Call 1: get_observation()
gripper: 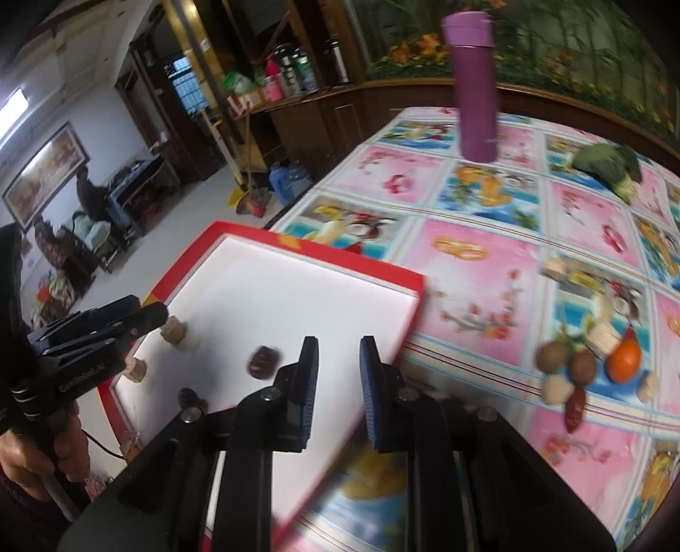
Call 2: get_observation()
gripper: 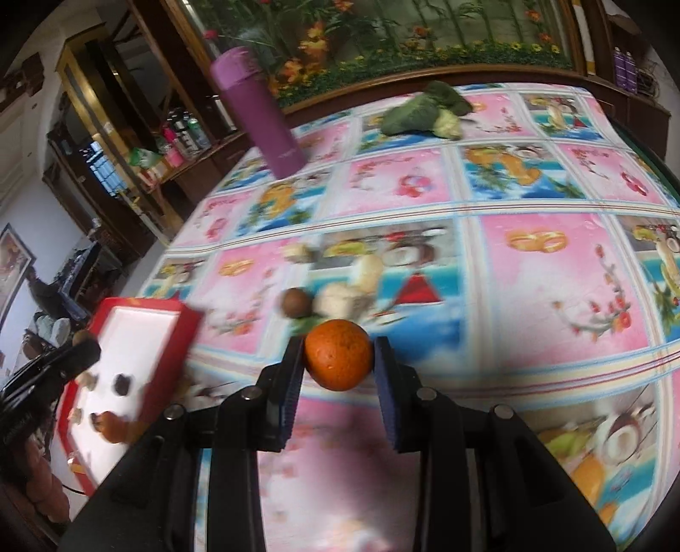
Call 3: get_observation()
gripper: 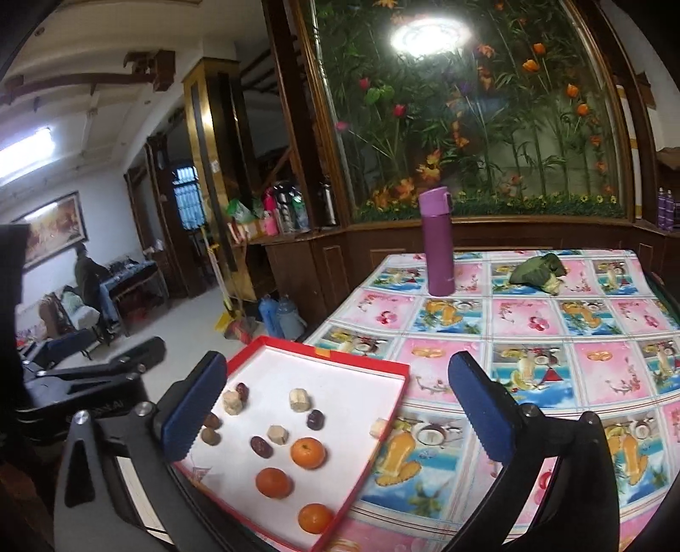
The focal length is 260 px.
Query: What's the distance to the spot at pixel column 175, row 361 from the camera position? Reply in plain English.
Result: The camera is separated from the spot at pixel column 175, row 361 by 187.5cm.
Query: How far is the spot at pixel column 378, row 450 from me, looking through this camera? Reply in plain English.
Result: By my estimate, the spot at pixel column 378, row 450 is 22.3cm from the camera.
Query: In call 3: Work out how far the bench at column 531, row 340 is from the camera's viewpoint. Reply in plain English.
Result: The photo places the bench at column 531, row 340 at a depth of 31.8cm.
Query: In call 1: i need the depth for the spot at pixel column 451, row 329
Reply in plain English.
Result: The distance between the camera and the spot at pixel column 451, row 329 comes out to 18.0cm.
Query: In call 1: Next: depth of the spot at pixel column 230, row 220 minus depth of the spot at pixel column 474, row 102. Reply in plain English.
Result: Along the optical axis, the spot at pixel column 230, row 220 is offset behind the spot at pixel column 474, row 102 by 180.1cm.
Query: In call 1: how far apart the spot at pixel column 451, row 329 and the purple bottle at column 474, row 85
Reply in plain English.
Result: The actual distance between the spot at pixel column 451, row 329 and the purple bottle at column 474, row 85 is close to 30.3cm.
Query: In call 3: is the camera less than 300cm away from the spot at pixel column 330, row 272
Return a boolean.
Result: True
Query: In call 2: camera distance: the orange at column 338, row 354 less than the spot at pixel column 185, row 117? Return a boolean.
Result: True
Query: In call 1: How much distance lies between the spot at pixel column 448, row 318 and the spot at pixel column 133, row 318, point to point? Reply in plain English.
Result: In the real scene, the spot at pixel column 448, row 318 and the spot at pixel column 133, row 318 are separated by 23.1cm, point to point.
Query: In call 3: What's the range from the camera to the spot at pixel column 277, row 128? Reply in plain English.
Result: From where the picture was taken, the spot at pixel column 277, row 128 is about 454.7cm away.
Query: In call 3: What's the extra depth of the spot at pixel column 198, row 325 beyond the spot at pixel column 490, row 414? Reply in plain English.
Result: From the viewpoint, the spot at pixel column 198, row 325 is farther than the spot at pixel column 490, row 414 by approximately 242.9cm.
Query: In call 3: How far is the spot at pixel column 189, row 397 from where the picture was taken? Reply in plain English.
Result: Along the camera's viewing axis, the spot at pixel column 189, row 397 is 7.2cm out.
